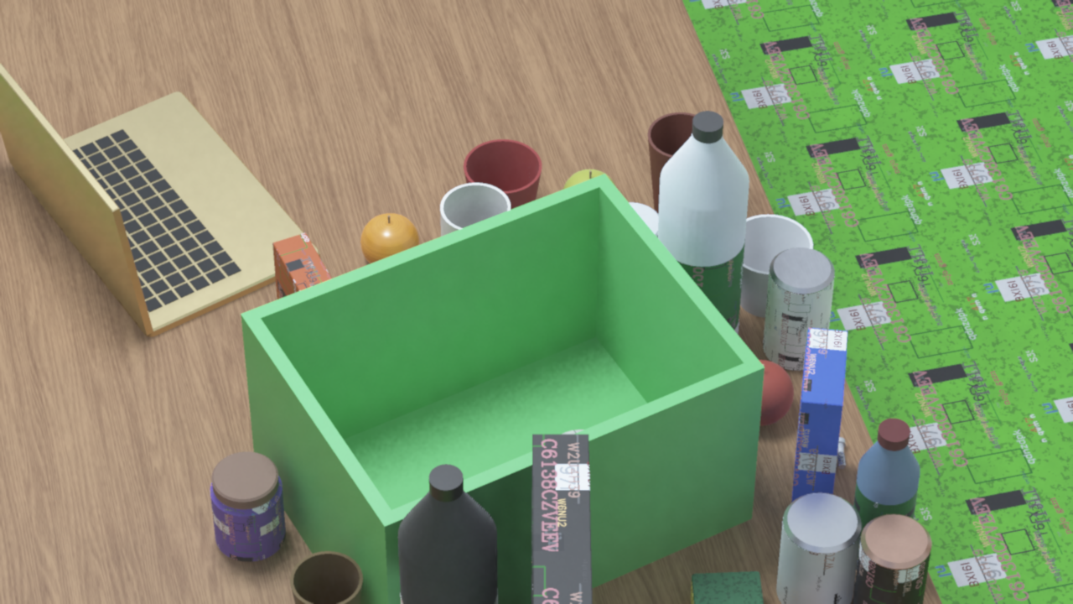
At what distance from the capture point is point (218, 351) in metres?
3.226

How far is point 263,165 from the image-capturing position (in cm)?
342.1

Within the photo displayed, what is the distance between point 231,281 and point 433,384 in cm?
27.2

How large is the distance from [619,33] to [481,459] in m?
0.670

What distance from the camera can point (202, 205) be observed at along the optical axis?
3.359 meters

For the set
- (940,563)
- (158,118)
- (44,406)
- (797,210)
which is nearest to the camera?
(44,406)

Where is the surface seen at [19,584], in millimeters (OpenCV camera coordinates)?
(-501, 273, 3012)

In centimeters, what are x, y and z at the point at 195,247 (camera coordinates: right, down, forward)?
(-36.3, -5.9, 331.4)

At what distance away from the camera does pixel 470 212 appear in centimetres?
327.4

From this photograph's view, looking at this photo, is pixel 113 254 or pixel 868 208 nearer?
pixel 113 254

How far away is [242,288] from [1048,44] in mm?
1735

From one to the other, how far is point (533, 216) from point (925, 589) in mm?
528

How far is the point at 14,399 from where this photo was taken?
317.9cm

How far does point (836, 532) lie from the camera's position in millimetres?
2918

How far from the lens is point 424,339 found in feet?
10.171

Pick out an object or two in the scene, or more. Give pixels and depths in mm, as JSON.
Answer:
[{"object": "jar", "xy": [247, 507], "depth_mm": 2970}, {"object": "bottle", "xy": [707, 214], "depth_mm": 3045}]

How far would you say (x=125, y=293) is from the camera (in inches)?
126.81

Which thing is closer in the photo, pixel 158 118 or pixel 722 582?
pixel 722 582
